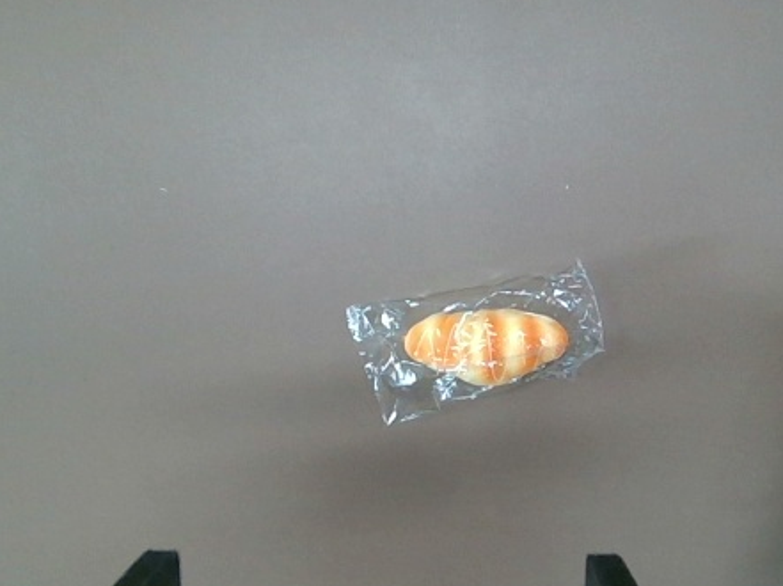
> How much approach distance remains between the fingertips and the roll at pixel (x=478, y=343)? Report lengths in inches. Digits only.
14.7
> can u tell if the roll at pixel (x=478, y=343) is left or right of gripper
right
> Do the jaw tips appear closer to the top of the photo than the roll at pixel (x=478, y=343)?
no
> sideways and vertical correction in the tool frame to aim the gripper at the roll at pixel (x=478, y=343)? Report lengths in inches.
right: 2.1 and down: 1.4
